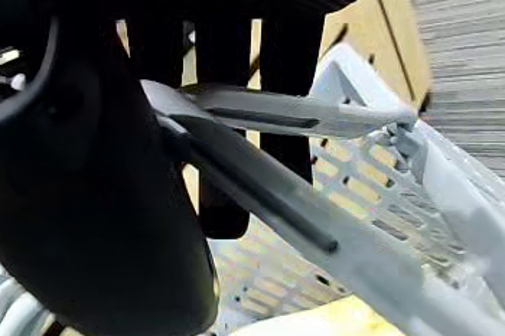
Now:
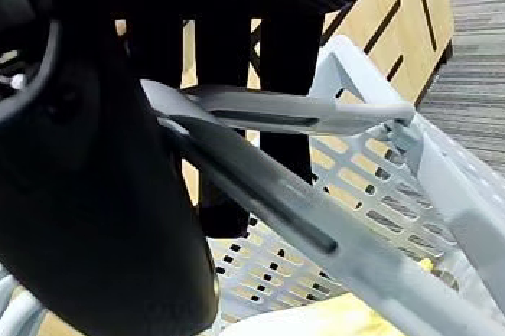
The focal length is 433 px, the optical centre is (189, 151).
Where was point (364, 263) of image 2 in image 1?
moved
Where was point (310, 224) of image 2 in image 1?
moved
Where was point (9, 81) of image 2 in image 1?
on the gripper
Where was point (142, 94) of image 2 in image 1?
on the gripper
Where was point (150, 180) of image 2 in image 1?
on the gripper
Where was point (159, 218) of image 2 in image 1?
on the gripper
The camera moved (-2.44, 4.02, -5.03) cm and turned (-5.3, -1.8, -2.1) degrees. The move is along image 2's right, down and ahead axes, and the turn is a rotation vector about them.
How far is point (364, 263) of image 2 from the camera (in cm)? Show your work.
Match in image 1: it moved, so can't triangulate
Depth ≈ 8.3 cm
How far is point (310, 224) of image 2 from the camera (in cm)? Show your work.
Match in image 1: it moved, so can't triangulate
Depth ≈ 8.3 cm
